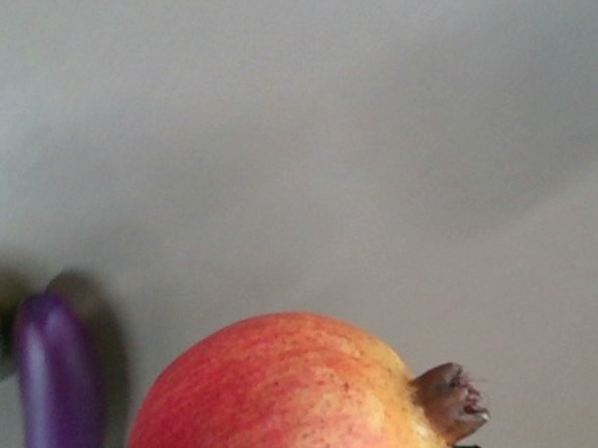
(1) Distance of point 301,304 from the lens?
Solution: 33.9 centimetres from the camera.
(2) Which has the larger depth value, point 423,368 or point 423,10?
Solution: point 423,368
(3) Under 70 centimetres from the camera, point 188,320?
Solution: yep
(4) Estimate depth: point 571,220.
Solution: Around 33.2 centimetres.
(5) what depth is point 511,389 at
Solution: Maybe 36.5 centimetres.
